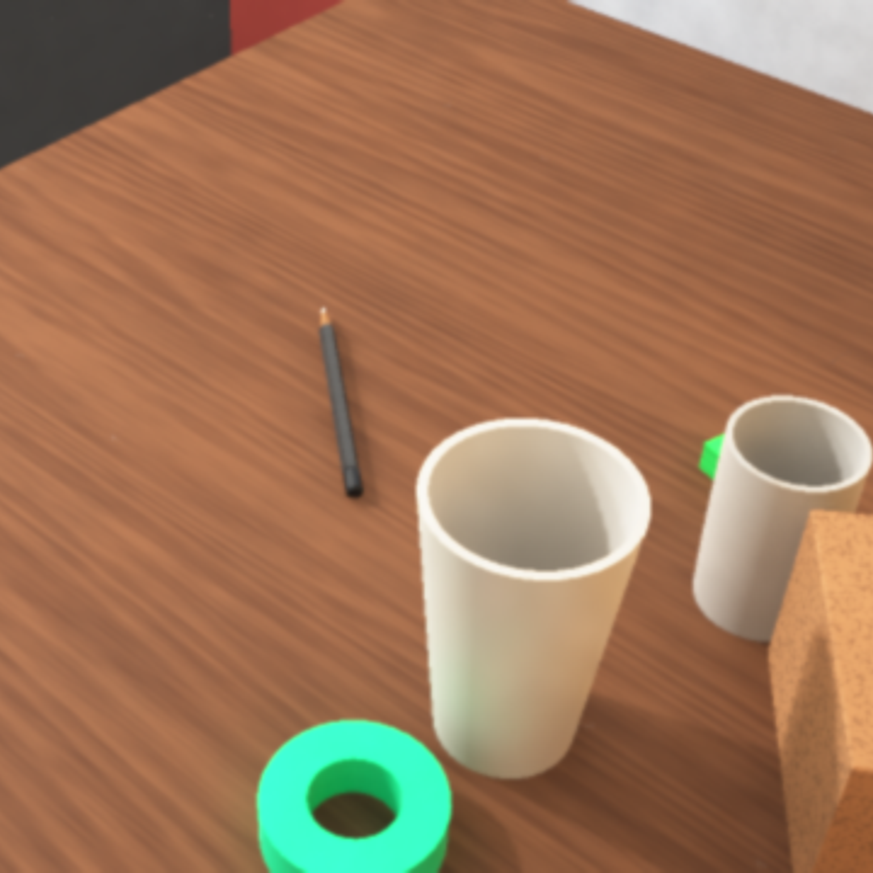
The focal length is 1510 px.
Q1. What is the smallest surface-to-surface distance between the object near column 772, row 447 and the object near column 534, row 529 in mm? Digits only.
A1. 63

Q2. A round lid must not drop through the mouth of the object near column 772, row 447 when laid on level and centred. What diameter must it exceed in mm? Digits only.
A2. 47

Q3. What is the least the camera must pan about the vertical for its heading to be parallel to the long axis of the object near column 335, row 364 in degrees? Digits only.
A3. 12

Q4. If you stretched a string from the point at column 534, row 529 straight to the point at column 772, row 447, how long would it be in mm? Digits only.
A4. 114

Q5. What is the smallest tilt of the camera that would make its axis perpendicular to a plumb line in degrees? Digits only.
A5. 41

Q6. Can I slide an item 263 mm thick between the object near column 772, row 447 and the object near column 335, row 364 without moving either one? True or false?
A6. False

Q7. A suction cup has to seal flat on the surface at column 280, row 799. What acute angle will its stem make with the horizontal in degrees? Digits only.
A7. 90

